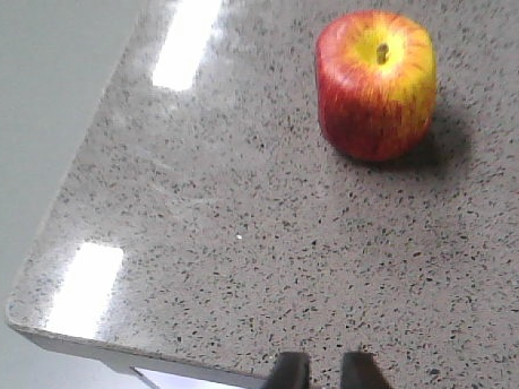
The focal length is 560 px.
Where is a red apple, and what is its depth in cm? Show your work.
Location: (374, 55)
Endpoints: (317, 85), (435, 85)
Span in pixels = 435 - 317 = 118 px
Actual span ≈ 6.0 cm
Depth = focal length · actual span / span in pixels = 560 · 6.0 / 118 = 28.5 cm
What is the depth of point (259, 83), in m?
0.356
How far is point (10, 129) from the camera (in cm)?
136.7
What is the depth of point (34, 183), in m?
1.302
